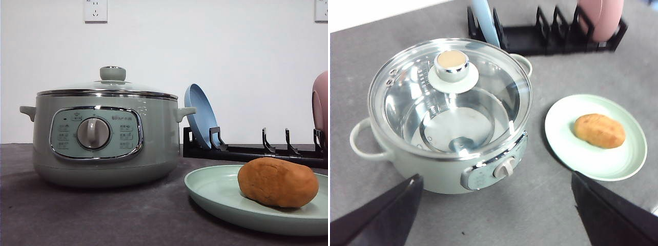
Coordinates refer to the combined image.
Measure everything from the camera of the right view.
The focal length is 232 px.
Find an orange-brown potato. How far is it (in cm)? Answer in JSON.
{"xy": [600, 130], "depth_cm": 43.9}
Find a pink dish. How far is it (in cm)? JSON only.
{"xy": [601, 17], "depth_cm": 56.3}
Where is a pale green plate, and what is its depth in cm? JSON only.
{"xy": [563, 135], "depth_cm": 48.8}
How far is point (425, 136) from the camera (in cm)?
41.7
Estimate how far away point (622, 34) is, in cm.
62.1
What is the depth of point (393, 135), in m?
0.307
